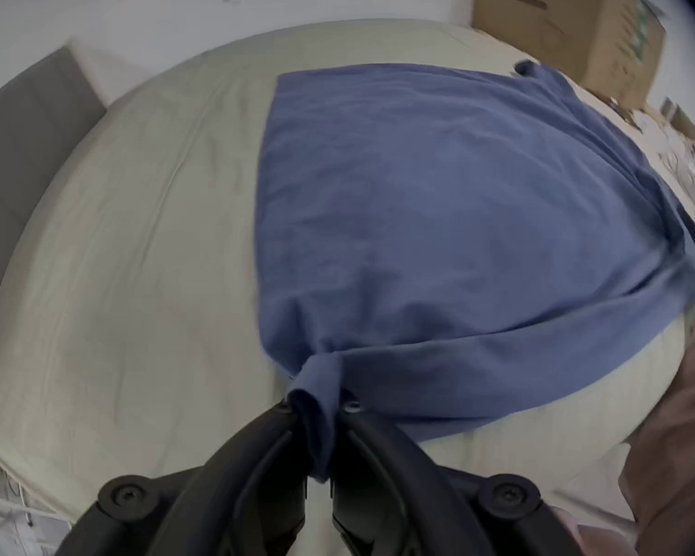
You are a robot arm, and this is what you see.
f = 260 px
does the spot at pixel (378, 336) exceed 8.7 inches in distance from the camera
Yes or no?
no
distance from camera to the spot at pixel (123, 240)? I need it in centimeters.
17.7
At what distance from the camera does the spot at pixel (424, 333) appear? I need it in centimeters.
13.7
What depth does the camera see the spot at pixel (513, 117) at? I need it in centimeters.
24.3
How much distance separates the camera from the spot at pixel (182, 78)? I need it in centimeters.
43.5
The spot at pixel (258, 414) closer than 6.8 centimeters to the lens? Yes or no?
no
